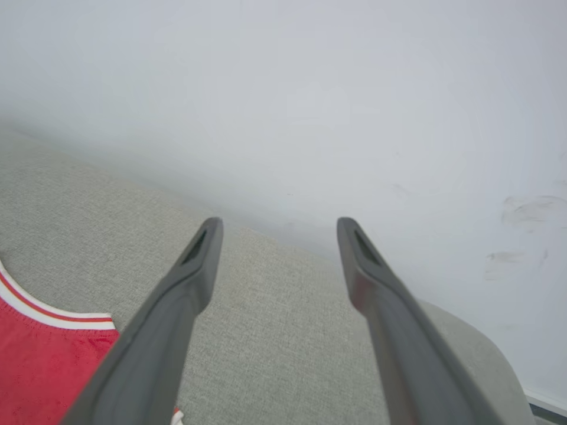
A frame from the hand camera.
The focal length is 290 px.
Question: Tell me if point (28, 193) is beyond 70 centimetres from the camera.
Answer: no

